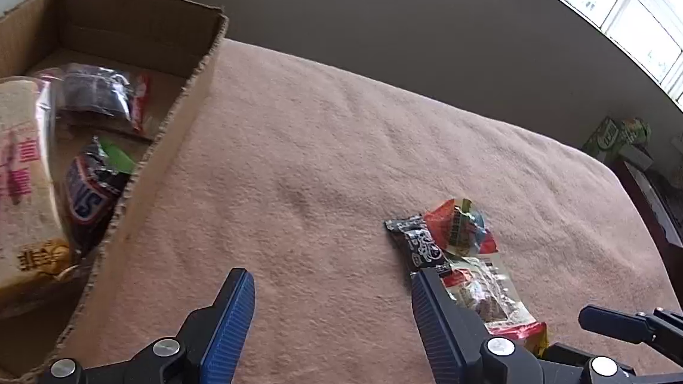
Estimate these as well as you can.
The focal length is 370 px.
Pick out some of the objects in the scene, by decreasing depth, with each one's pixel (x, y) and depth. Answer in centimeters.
black snack packet: [413, 234], 23.2 cm
clear plastic snack package: [475, 276], 22.1 cm
clear plastic snack package: [112, 99], 19.4 cm
dark snack bar package: [99, 174], 12.8 cm

